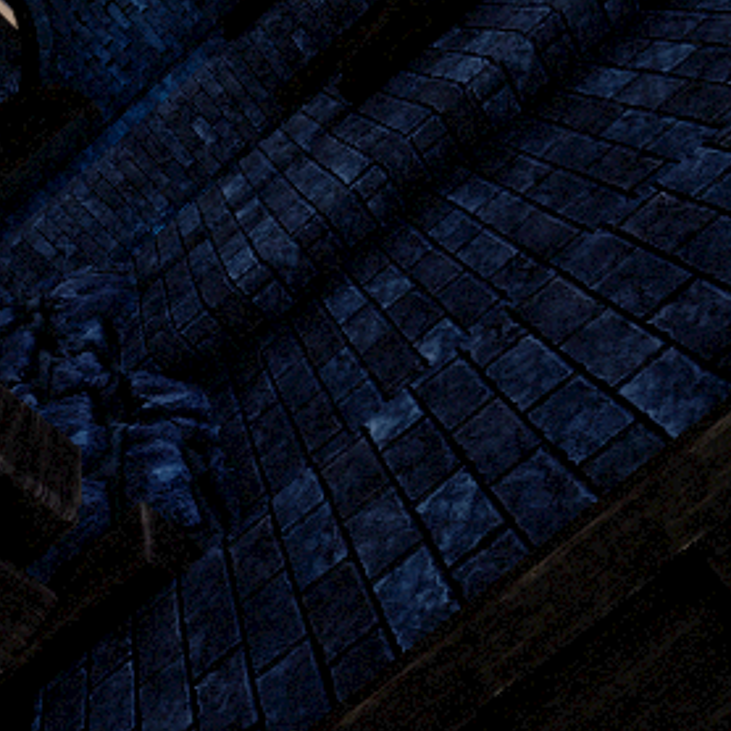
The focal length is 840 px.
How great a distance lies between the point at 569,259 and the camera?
2521 mm

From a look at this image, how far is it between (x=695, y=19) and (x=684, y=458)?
128 inches

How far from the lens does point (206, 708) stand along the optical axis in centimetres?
205

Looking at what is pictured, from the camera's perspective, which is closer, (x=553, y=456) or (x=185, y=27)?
(x=553, y=456)

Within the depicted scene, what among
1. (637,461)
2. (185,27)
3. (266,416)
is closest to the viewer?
(637,461)

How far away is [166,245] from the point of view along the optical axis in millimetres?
5657

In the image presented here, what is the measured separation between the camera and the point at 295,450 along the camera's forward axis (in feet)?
11.0

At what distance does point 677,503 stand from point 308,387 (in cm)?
251

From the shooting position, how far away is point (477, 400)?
2.29 metres

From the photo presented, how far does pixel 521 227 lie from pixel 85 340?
8.16ft

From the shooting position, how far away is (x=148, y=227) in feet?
34.3

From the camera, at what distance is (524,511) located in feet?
6.11

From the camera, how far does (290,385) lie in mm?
3790

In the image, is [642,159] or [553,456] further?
[642,159]

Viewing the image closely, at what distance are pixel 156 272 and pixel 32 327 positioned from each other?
789 millimetres

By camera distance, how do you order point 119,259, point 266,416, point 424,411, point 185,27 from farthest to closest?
1. point 185,27
2. point 119,259
3. point 266,416
4. point 424,411

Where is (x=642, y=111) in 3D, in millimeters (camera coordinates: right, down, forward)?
(1149, -1012, 3572)

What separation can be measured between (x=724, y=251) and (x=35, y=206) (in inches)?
478

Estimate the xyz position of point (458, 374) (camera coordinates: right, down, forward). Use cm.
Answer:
(28, 4, 244)

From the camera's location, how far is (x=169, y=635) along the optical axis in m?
2.40

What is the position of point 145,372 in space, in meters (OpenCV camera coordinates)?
(-1.09, 0.07, 4.36)

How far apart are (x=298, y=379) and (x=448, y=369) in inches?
54.8
